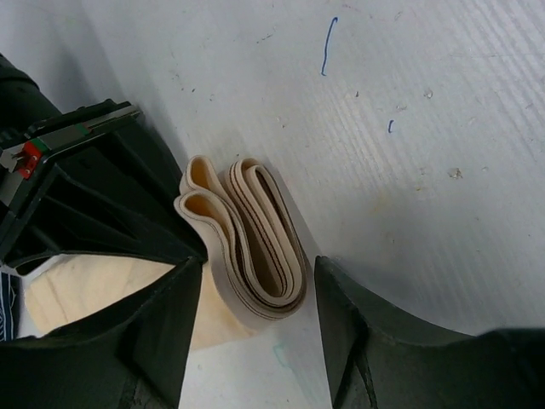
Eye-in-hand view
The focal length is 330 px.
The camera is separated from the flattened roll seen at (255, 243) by 15.5 cm.
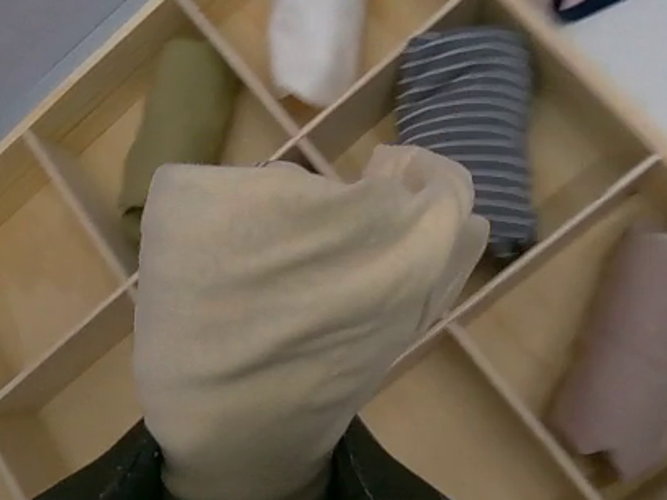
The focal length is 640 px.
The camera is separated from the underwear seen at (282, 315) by 9.3 cm.
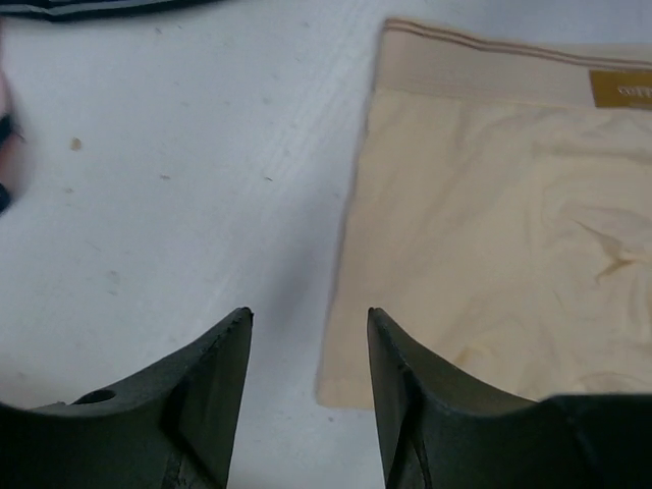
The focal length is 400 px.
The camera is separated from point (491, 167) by 21.7 cm.
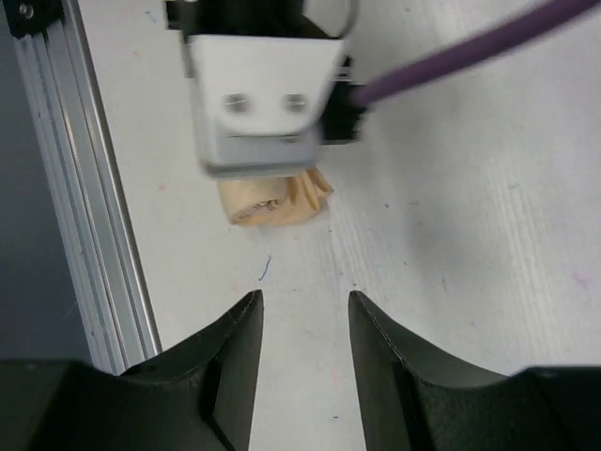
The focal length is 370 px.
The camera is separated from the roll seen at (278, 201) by 27.8 cm.
